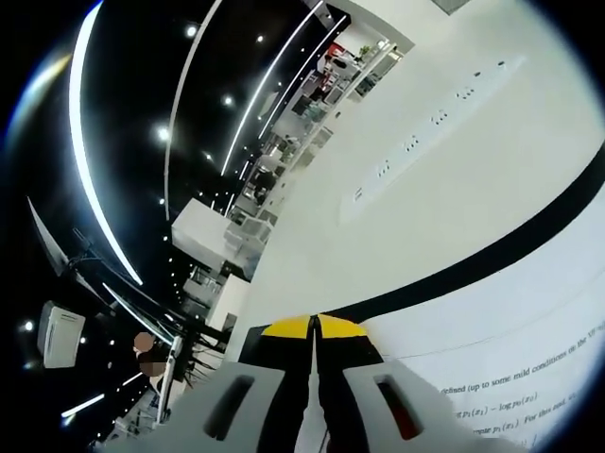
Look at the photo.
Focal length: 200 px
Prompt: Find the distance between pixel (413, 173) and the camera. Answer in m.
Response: Seen from the camera, pixel (413, 173) lies at a depth of 0.14 meters.

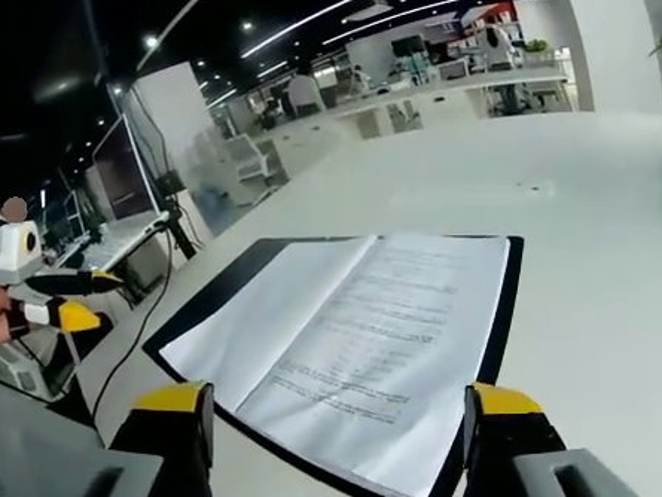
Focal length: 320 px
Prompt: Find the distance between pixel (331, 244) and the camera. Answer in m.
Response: Seen from the camera, pixel (331, 244) lies at a depth of 0.49 meters.

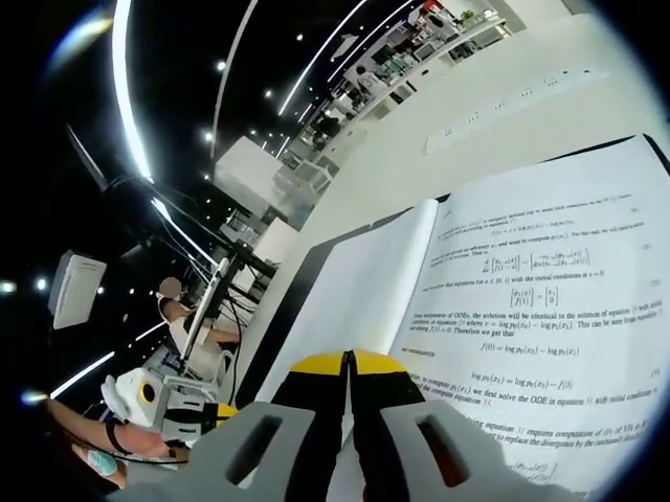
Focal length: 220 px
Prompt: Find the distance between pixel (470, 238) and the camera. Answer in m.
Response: Seen from the camera, pixel (470, 238) lies at a depth of 0.11 meters.

